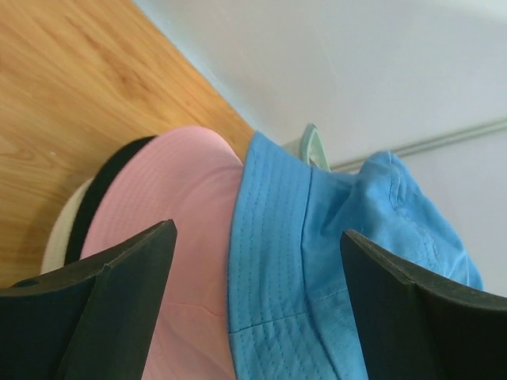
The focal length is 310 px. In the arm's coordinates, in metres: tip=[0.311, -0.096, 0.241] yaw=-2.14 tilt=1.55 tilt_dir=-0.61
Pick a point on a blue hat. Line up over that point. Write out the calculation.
Blue hat: pixel (293, 330)
Going straight down, the gripper lands at: (0, 299)
Error right in the picture ≈ 0.051 m
Error up in the picture ≈ -0.034 m
Picture right, in the arm's axes = (cos(yaw), sin(yaw)) = (cos(-2.14), sin(-2.14)) = (-0.539, -0.842)
Picture up, in the arm's axes = (-sin(yaw), cos(yaw)) = (0.842, -0.539)
Move = error right × picture right + error up × picture up = 0.051 × (-0.539, -0.842) + (-0.034) × (0.842, -0.539) = (-0.056, -0.025) m
Goal = tip + move = (0.311, -0.096) + (-0.056, -0.025) = (0.255, -0.121) m
Length of the move = √((-0.056)² + (-0.025)²) = 0.061 m
Lined up to begin with (within 0.02 m)? 0.061 ≥ 0.02, so no
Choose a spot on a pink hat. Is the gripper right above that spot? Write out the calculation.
Pink hat: pixel (184, 178)
Going straight down, the gripper lands at: (0, 299)
Error right in the picture ≈ 0.019 m
Error up in the picture ≈ 0.078 m
Picture right, in the arm's axes = (cos(yaw), sin(yaw)) = (cos(-2.14), sin(-2.14)) = (-0.539, -0.842)
Picture up, in the arm's axes = (-sin(yaw), cos(yaw)) = (0.842, -0.539)
Move = error right × picture right + error up × picture up = 0.019 × (-0.539, -0.842) + 0.078 × (0.842, -0.539) = (0.055, -0.058) m
Goal = tip + move = (0.311, -0.096) + (0.055, -0.058) = (0.366, -0.154) m
Length of the move = √(0.055² + (-0.058)²) = 0.080 m
Lined up (within 0.02 m)? 0.080 ≥ 0.02, so no
